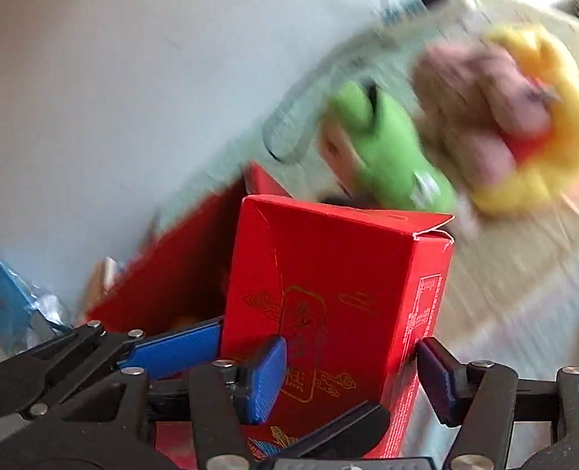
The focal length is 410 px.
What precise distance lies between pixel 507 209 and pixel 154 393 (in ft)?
0.905

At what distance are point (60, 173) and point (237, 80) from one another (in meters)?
0.423

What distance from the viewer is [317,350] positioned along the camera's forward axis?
140 millimetres

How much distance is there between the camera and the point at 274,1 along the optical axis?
64.8cm

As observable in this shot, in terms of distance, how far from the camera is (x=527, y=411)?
7.7 centimetres

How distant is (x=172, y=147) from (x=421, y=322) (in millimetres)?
746

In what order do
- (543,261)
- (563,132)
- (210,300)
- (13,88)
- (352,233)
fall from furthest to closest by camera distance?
(13,88) > (210,300) > (543,261) > (563,132) > (352,233)

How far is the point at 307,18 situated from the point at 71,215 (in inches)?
25.36

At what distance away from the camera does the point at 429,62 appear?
31.0 cm

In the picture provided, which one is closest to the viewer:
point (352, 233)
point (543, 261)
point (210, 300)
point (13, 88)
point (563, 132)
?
point (352, 233)

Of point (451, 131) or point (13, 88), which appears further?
point (13, 88)

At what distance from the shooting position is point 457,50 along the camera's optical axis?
0.307 meters

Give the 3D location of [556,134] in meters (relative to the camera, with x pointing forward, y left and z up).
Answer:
(0.235, -0.178, 0.070)

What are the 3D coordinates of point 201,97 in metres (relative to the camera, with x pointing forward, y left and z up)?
(0.744, 0.171, 0.256)

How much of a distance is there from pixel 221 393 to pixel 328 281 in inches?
2.55

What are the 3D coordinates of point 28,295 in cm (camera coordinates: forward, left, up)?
(90.5, 67.2, -14.6)

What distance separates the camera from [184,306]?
1.536 feet

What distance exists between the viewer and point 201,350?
0.186 m

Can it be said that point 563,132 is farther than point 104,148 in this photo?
No

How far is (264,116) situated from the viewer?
0.774 meters

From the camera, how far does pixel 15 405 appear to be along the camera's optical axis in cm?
12.6

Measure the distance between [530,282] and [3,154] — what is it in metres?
0.951

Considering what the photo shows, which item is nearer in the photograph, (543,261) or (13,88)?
(543,261)
